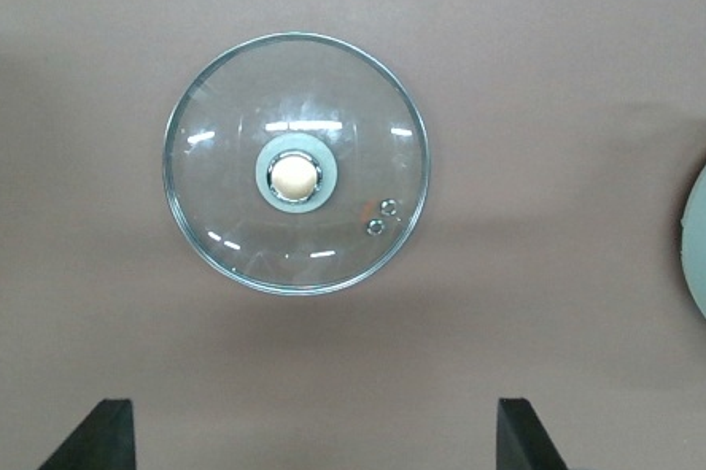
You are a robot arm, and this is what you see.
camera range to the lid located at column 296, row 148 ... 53 cm.
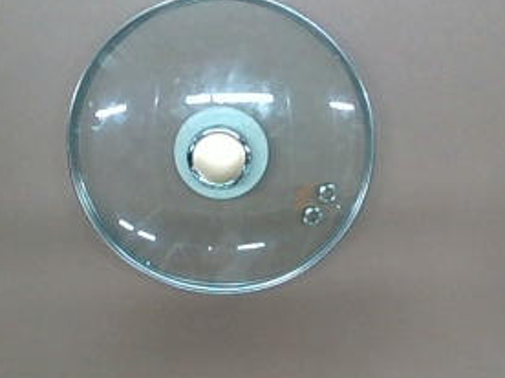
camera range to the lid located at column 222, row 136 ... 52 cm.
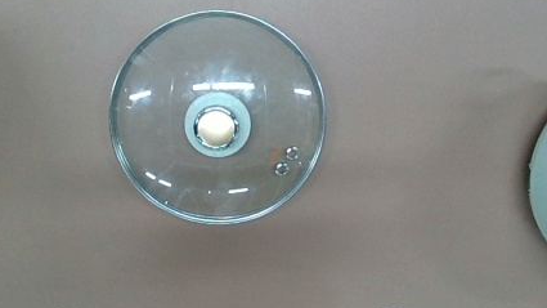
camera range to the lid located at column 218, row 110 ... 52 cm.
